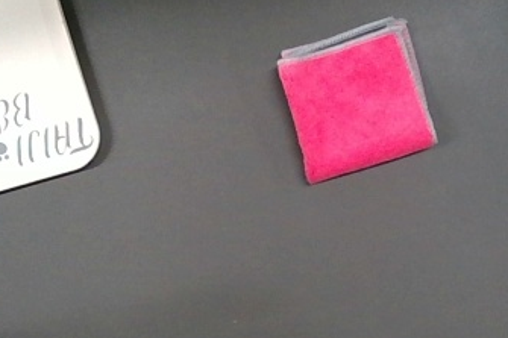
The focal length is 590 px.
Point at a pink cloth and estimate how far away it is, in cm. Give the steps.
Location: (352, 85)
Opposite edges: (337, 36), (374, 165)
Span in pixels = √((374 − 337)² + (165 − 36)²) = 134 px
Physical span ≈ 12.0 cm
Distance = focal length × physical span ÷ span in pixels = 590 × 12.0 ÷ 134 = 52.8 cm
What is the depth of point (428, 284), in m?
0.556
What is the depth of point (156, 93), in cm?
55.5
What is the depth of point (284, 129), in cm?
54.9
